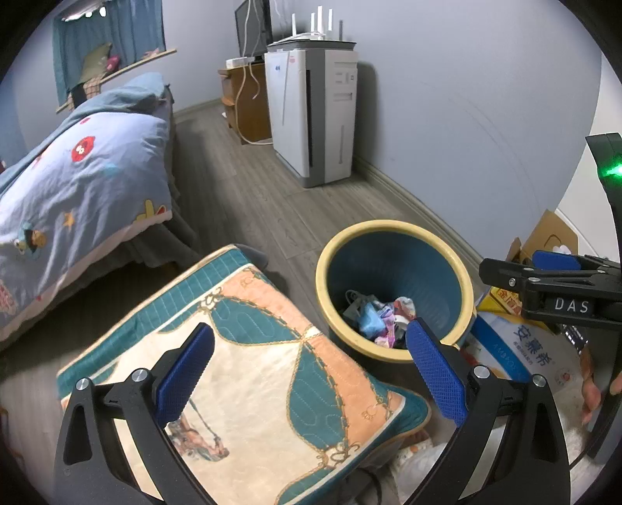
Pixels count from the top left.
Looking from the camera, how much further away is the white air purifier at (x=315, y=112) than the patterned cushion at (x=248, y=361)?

16.9 inches

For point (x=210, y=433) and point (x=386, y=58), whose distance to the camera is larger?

Point (x=386, y=58)

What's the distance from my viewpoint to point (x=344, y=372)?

11.1 inches

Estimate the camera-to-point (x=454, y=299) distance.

14.0 inches

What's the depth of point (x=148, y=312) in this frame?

13.3 inches

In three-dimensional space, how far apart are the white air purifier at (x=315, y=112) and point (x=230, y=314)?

28.2 inches

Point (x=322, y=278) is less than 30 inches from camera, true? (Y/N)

Y

